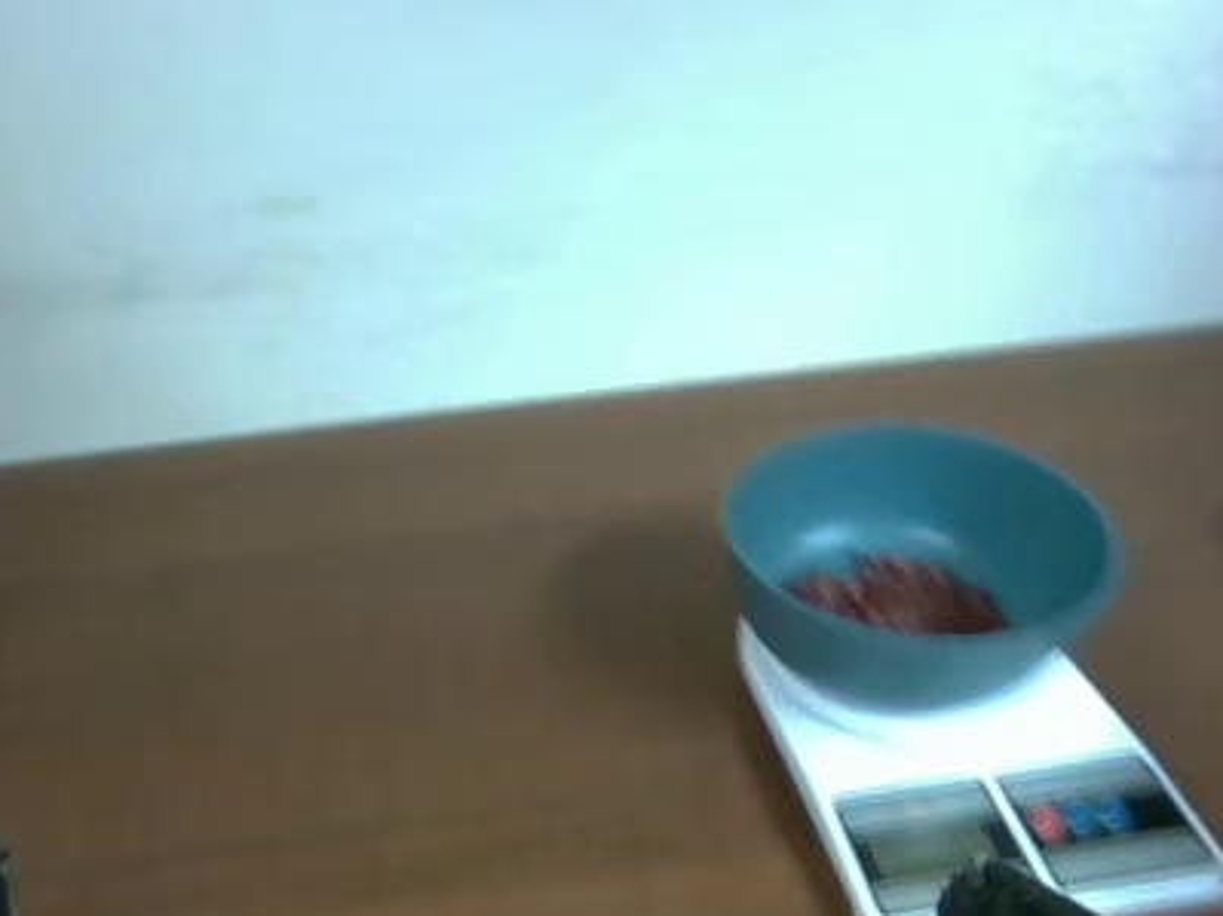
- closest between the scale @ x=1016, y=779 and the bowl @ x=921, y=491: The scale.
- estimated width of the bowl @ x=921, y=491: 16.6 cm.
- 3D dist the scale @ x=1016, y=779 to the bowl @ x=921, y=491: 15.7 cm.
